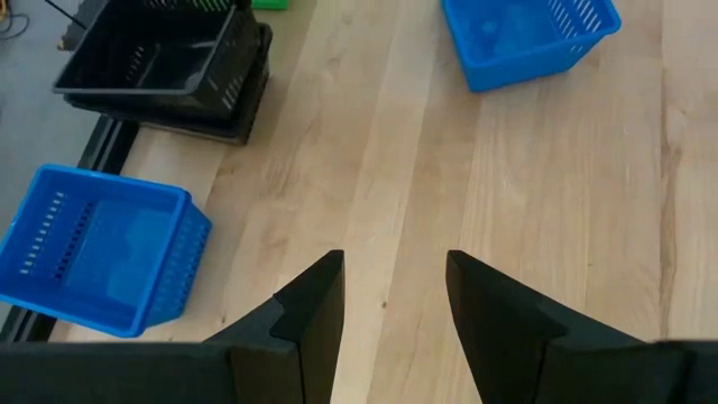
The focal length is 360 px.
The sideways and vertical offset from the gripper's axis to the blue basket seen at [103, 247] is 0.26 m to the left and 0.10 m down.
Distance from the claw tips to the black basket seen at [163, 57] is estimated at 0.40 m.
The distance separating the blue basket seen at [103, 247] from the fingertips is 0.35 m.
